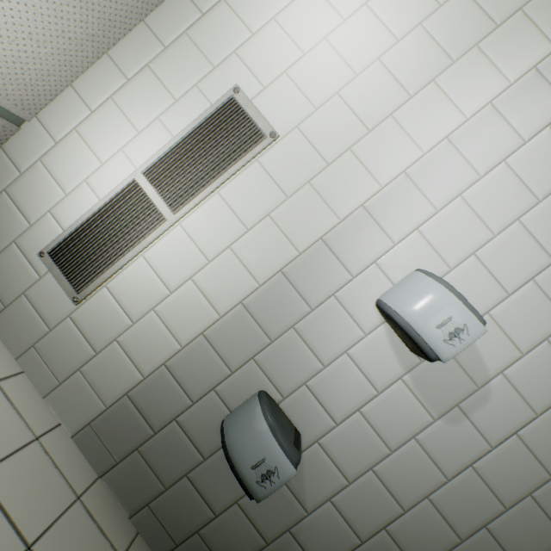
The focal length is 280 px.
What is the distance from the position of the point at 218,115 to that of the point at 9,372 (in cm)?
165

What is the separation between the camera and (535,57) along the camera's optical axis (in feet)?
4.17

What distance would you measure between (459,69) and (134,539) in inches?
108

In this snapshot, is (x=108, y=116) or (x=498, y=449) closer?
(x=498, y=449)

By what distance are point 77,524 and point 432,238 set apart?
2039mm

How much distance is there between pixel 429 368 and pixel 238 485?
3.56ft

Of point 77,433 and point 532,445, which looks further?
point 77,433

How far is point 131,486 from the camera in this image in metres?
1.39

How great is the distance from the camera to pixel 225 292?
1.36m

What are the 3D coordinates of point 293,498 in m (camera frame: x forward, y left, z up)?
(1.33, -0.09, -1.07)

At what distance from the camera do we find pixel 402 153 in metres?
1.31

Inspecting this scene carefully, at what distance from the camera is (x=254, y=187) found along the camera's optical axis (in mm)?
1360

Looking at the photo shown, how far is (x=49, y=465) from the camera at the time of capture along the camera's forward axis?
126 centimetres

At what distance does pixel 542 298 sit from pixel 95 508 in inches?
90.2

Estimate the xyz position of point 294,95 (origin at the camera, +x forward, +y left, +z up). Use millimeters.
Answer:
(1351, -95, 884)

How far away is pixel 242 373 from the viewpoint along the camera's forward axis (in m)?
1.35

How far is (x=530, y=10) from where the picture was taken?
4.18ft

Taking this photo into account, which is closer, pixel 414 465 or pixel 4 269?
pixel 414 465

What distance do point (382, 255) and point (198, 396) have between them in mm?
1134

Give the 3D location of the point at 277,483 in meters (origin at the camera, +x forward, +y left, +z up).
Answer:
(1.11, -0.01, -0.84)

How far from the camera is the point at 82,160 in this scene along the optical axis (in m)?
1.43
